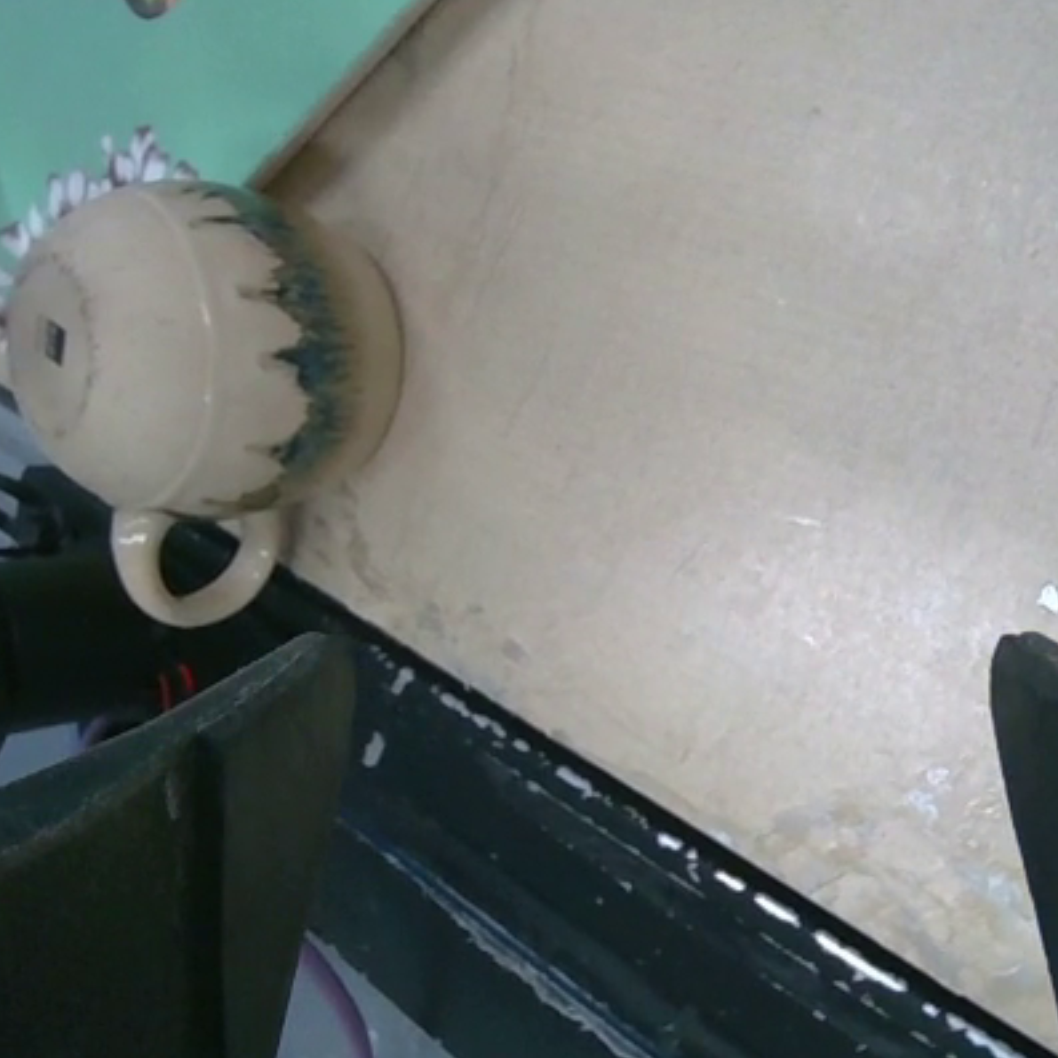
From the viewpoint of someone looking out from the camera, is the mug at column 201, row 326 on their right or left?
Left.
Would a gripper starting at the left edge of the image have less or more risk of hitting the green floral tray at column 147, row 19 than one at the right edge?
More.
